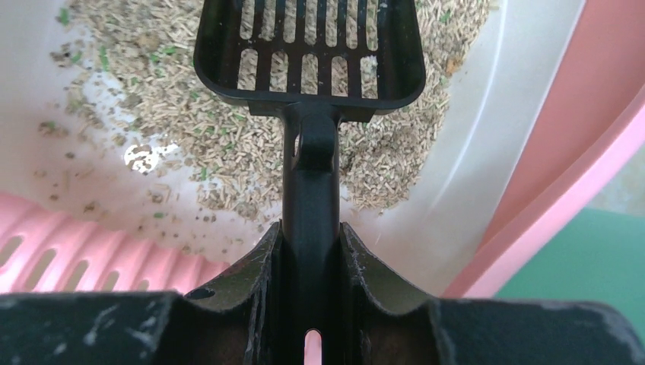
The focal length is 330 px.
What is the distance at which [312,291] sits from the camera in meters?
0.112

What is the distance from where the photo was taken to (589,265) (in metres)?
0.165

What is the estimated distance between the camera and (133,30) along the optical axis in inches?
7.21

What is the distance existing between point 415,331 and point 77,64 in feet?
0.736

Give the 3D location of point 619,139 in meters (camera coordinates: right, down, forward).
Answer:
(0.098, -0.015, 0.108)

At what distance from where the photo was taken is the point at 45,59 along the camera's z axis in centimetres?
18.0

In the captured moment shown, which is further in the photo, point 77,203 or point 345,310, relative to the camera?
point 77,203

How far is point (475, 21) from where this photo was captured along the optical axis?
0.694 ft

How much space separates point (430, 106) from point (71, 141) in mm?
223

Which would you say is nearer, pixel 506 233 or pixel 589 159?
pixel 589 159

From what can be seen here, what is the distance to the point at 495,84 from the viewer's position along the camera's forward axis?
19.9cm

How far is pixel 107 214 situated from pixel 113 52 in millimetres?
95

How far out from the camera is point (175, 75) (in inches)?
7.47

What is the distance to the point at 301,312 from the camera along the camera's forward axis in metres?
0.110

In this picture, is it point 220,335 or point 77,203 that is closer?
point 220,335

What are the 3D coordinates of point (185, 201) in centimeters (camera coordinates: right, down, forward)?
(-8.7, 1.1, 20.7)

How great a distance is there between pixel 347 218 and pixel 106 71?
173mm

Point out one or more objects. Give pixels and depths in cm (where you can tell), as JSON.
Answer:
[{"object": "slotted ledge", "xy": [91, 252]}, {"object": "scoop", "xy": [308, 53], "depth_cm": 16.5}]
